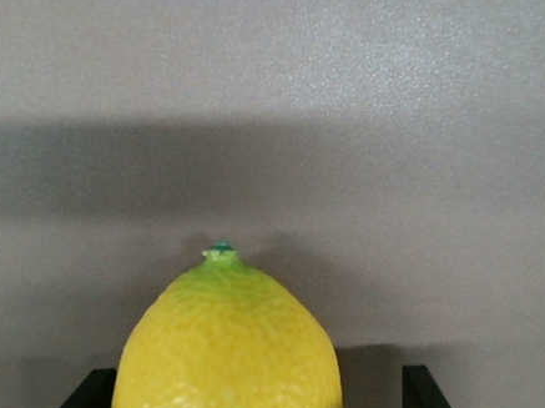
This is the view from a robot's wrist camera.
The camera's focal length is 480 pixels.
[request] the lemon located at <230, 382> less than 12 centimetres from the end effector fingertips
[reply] Yes.
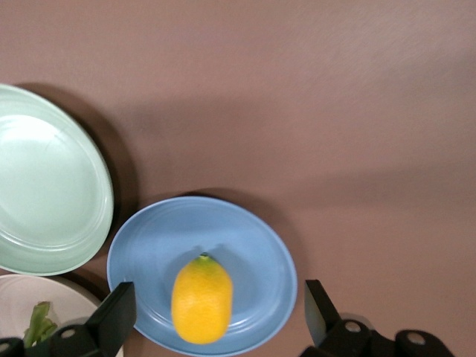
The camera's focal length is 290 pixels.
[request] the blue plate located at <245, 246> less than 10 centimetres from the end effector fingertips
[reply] No.
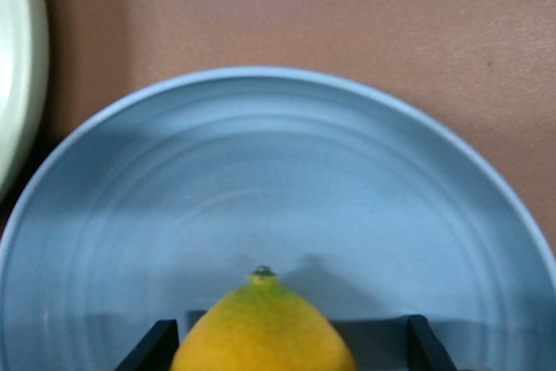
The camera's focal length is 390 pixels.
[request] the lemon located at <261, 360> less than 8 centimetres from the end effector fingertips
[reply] Yes.
